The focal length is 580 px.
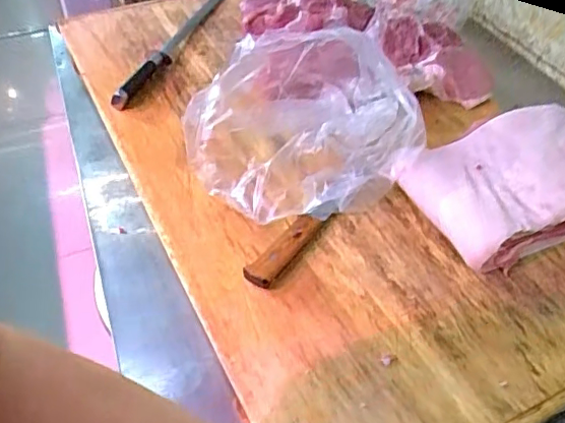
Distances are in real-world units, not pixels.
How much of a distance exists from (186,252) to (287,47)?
0.974 ft

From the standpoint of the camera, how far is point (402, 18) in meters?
0.895

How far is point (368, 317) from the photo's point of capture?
0.612 m

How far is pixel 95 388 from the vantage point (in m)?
0.302

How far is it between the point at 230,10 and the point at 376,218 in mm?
585

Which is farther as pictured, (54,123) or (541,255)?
(54,123)

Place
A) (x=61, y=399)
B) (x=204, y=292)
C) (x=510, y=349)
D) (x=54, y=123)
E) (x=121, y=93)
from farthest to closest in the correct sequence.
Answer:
(x=54, y=123) > (x=121, y=93) > (x=204, y=292) > (x=510, y=349) > (x=61, y=399)

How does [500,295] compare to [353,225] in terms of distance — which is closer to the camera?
[500,295]

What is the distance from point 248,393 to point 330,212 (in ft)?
0.795

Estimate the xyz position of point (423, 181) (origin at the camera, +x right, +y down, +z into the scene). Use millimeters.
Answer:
(168, -36, 689)

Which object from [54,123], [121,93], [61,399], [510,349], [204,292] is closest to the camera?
[61,399]

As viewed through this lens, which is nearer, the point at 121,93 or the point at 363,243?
the point at 363,243

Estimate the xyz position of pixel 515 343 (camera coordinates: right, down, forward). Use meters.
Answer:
(0.235, 0.133, 0.582)

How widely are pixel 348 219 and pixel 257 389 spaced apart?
242 mm

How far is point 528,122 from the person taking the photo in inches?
26.97

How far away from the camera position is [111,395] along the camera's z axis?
0.996 ft

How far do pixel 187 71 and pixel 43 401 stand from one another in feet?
2.319

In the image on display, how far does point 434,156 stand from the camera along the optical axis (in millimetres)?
694

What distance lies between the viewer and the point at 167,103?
0.861 m

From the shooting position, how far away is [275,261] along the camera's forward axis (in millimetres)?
641

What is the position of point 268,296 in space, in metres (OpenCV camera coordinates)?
(-0.015, 0.092, 0.627)

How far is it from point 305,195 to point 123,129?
31.5 cm

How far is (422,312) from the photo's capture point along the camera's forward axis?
61.0 cm
